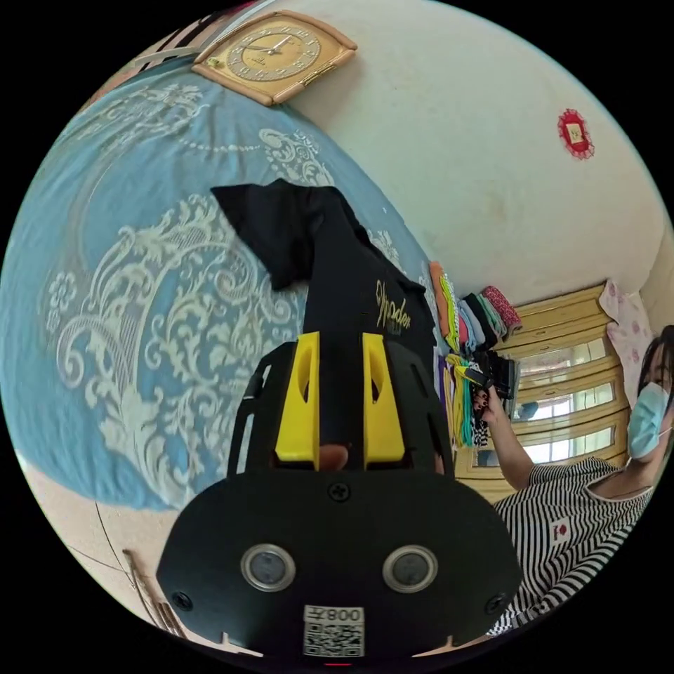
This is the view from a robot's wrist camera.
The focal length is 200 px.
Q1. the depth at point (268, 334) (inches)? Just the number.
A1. 10.5

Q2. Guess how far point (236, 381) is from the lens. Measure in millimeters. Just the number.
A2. 218

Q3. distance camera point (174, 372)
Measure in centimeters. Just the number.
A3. 16.4

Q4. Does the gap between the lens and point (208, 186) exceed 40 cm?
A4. no

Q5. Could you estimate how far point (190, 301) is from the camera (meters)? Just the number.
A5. 0.190

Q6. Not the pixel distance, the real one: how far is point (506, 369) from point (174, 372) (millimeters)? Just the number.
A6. 1537

